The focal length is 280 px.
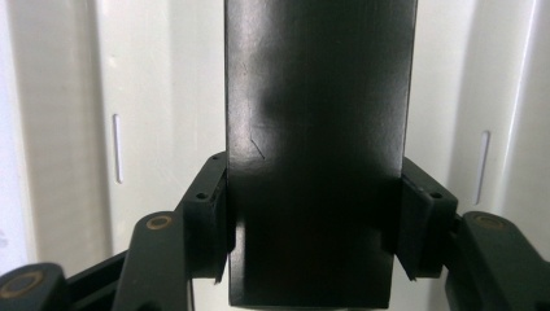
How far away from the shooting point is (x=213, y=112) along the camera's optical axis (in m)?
0.132

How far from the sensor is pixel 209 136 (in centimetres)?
13.5

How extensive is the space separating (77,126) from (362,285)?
13.3 cm

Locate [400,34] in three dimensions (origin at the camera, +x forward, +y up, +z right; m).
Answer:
(0.071, 0.031, 0.032)

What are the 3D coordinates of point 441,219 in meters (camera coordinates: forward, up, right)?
(0.070, -0.016, 0.041)

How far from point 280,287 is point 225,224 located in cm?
2.6

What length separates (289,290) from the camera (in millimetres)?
86

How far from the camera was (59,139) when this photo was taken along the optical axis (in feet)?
0.384

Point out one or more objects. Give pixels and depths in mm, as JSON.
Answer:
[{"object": "black box", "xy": [318, 130], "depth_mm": 77}, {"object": "white tray", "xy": [66, 144], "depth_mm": 121}]

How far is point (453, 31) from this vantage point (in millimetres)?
118

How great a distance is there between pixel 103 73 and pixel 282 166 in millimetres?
107

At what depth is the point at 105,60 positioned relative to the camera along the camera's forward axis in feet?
0.429

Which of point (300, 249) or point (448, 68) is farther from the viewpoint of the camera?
point (448, 68)

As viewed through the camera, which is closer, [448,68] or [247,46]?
[247,46]

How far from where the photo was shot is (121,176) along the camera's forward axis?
0.142 m

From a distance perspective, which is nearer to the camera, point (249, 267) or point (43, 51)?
point (249, 267)

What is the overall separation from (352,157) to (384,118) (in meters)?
0.013

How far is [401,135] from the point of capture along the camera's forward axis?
0.077m
